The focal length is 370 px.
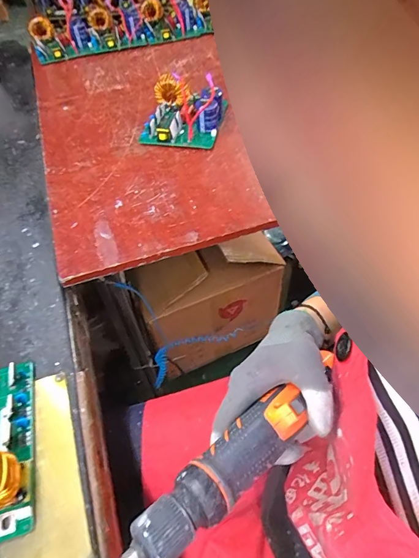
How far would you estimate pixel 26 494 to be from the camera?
0.301 m

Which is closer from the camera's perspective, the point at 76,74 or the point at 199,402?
the point at 199,402

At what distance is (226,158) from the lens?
564 mm

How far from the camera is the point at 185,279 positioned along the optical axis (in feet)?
2.489

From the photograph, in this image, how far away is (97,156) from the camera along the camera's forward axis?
0.582 metres

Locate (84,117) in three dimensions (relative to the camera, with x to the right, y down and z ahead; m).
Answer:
(-0.223, -0.289, 0.665)

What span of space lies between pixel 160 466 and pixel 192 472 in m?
0.204

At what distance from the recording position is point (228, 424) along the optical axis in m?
0.297

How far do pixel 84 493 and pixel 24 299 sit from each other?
22.5 cm

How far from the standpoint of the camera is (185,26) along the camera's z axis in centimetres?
88.3

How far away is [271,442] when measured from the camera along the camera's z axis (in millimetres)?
272

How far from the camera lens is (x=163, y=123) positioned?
64.1 centimetres

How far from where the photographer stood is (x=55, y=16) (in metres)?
1.414

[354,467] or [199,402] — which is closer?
[354,467]

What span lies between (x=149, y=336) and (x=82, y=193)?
0.477 metres

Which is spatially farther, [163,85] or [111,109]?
[111,109]

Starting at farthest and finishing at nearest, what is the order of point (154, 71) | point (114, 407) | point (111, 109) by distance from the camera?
point (114, 407), point (154, 71), point (111, 109)

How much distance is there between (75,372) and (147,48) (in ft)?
2.557

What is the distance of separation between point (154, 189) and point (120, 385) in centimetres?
80.9

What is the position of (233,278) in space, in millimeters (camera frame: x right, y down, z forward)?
(53, -1, 811)

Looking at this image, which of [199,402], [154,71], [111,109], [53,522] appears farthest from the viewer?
[154,71]

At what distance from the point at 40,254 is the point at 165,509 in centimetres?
35.1

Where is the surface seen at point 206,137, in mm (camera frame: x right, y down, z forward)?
(-5, -224, 591)
